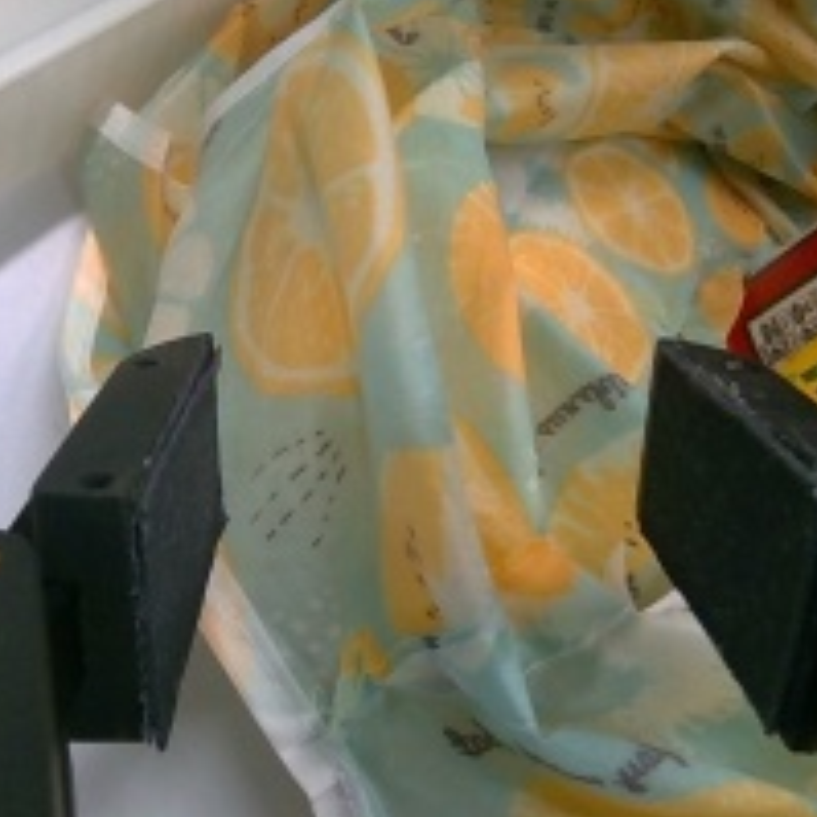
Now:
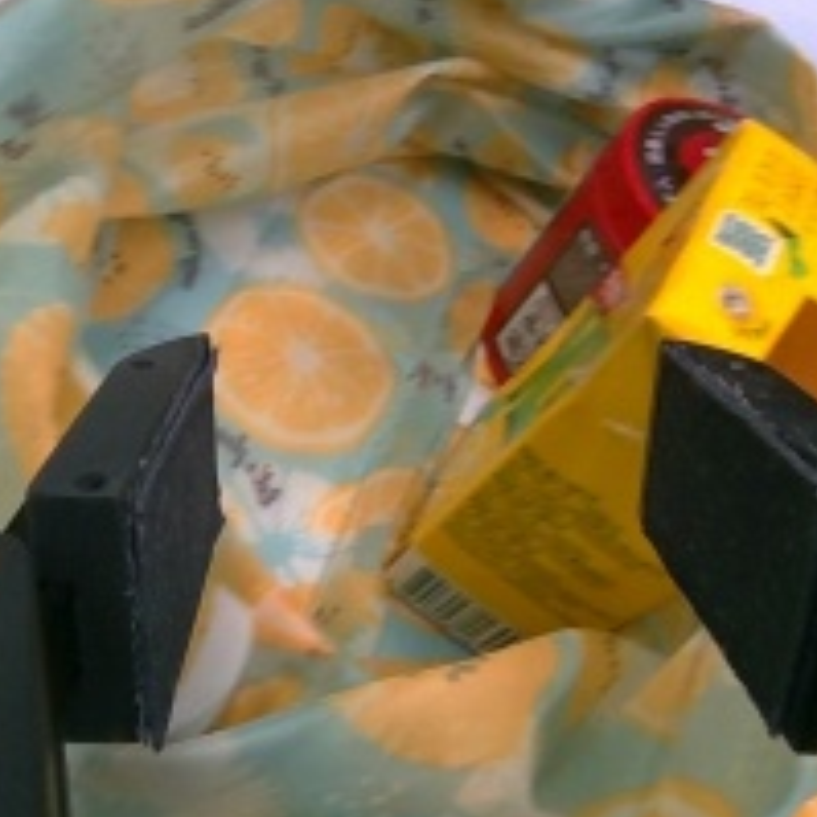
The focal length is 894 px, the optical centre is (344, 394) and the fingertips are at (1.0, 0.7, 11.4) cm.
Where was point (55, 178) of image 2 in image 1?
[455, 67]
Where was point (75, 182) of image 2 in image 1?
[471, 76]
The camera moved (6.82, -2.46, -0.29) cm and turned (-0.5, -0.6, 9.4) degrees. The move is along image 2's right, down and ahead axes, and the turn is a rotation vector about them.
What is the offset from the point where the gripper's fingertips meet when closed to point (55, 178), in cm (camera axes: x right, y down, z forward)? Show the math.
In image 1: (455, 67)
Lens distortion: small
Corrected for the turn = (455, 67) rotated by (0.5, 0.6, -9.4) degrees = (409, 43)
Disparity in x = 409 − 55 = 354 px
Pixels from centre = 409 − 344 = 65 px
Depth = (focal length × move right − pixels from centre × move ahead) ÷ disparity = (894 × 6.82 − 65 × (-0.29)) ÷ 354 = (6097.08 − (-18.85)) ÷ 354 = 6115.93 ÷ 354 = 17.3 cm
Right of the camera = (x − centre x) × depth ÷ focal length = (55 − 344) × 17.3 ÷ 894 = -5.6 cm
Down from the camera = (y − centre y) × depth ÷ focal length = (178 − 394) × 17.3 ÷ 894 = -4.2 cm
From the fingertips = (right, down, depth) − fingertips = (-5.6, -4.2, 17.3) − (1.0, 0.7, 11.4) = (-6.6, -4.9, 5.9) cm
Would the fingertips close on that exact spot? no
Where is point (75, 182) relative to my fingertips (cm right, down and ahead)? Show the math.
In image 1: (471, 76)
Lens distortion: small
Corrected for the turn = (471, 76) rotated by (0.5, 0.6, -9.4) degrees = (426, 49)
Disparity in x = 426 − 75 = 351 px
Pixels from centre = 426 − 344 = 82 px
Depth = (focal length × move right − pixels from centre × move ahead) ÷ disparity = (894 × 6.82 − 82 × (-0.29)) ÷ 351 = (6097.08 − (-23.78)) ÷ 351 = 6120.86 ÷ 351 = 17.4 cm
Right of the camera = (x − centre x) × depth ÷ focal length = (75 − 344) × 17.4 ÷ 894 = -5.2 cm
Down from the camera = (y − centre y) × depth ÷ focal length = (182 − 394) × 17.4 ÷ 894 = -4.1 cm
From the fingertips = (right, down, depth) − fingertips = (-5.2, -4.1, 17.4) − (1.0, 0.7, 11.4) = (-6.2, -4.8, 6.0) cm
Would the fingertips close on that exact spot? no
